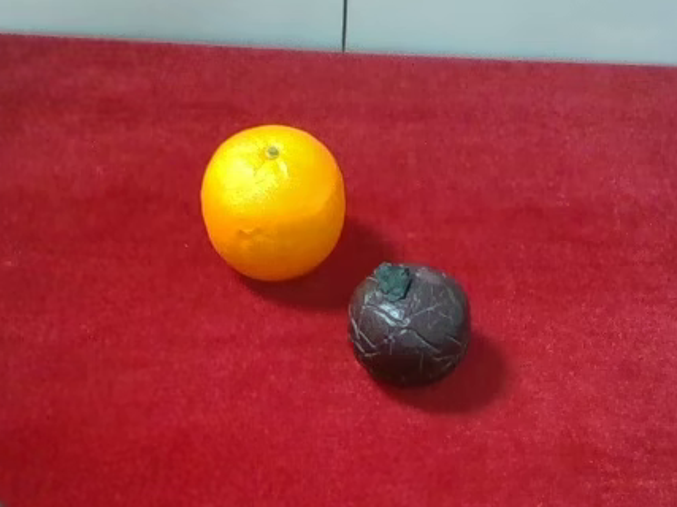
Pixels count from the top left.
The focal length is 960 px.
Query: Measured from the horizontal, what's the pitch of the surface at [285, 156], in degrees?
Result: 8
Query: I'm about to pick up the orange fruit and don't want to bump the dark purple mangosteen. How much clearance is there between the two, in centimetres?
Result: 3.9
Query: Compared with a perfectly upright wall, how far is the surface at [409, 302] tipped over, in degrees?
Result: 76
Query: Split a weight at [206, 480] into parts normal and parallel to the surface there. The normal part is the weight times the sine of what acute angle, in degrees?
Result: 90
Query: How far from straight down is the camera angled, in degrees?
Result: 45
